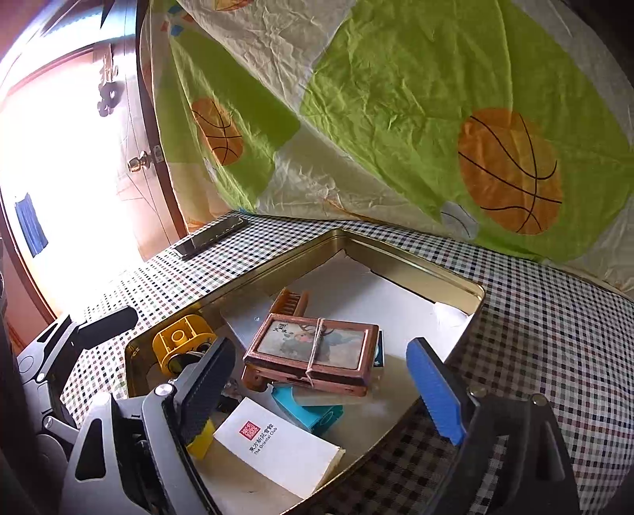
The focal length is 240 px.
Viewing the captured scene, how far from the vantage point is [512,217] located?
23.8 cm

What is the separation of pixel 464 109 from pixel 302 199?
309 millimetres

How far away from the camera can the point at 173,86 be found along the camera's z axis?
38.1 cm

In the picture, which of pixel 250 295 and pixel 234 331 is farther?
pixel 250 295

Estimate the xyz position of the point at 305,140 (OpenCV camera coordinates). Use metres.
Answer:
(-0.023, -0.217, 0.357)

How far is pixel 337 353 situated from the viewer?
0.126 meters

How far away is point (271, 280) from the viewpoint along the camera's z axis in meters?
0.268

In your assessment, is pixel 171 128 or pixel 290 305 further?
pixel 171 128

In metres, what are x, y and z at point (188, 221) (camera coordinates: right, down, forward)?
(-0.366, -0.143, 0.599)

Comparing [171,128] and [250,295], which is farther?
[171,128]

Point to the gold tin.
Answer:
(416, 254)

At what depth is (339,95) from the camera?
0.267m

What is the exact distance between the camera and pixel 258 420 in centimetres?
13.5

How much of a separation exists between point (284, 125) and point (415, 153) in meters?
0.222

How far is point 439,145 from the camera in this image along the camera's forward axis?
0.801ft

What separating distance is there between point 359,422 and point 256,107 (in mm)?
469

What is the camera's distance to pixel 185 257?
401mm

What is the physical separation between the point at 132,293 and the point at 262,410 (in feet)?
1.142
